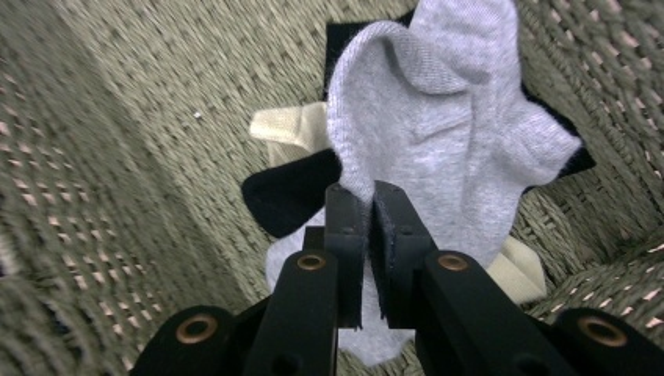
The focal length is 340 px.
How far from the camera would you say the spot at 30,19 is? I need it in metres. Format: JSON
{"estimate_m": 0.203}
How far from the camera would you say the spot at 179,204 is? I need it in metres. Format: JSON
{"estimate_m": 0.197}
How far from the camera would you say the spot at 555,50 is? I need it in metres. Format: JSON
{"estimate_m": 0.170}
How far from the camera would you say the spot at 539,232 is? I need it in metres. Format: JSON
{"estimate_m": 0.176}
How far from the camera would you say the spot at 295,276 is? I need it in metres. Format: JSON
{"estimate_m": 0.068}
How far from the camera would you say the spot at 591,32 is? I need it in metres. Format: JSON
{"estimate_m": 0.145}
